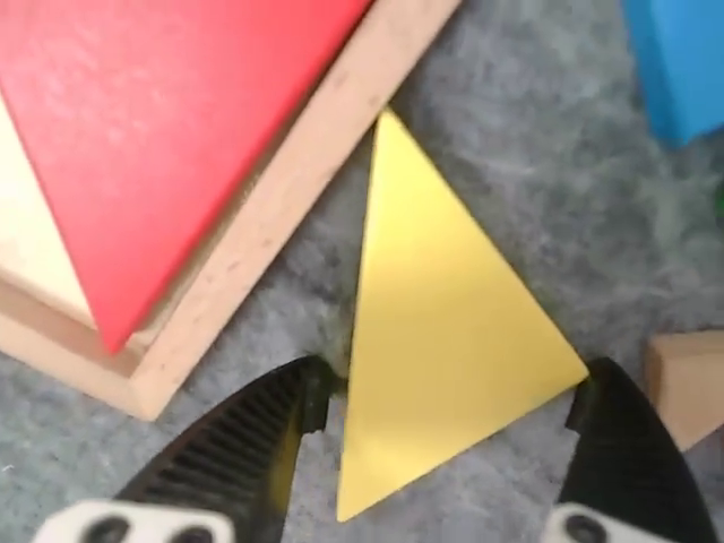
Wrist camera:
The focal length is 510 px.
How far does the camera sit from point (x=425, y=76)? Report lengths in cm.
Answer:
9.8 cm from the camera.
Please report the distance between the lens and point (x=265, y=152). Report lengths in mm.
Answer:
About 104 mm from the camera.
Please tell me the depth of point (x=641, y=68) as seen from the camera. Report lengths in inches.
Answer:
It's roughly 3.7 in from the lens.
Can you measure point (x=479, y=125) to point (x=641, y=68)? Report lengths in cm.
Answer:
They're about 3.1 cm apart.
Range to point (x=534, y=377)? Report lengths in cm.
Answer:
That's 11.9 cm.
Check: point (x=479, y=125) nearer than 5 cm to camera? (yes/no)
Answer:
no
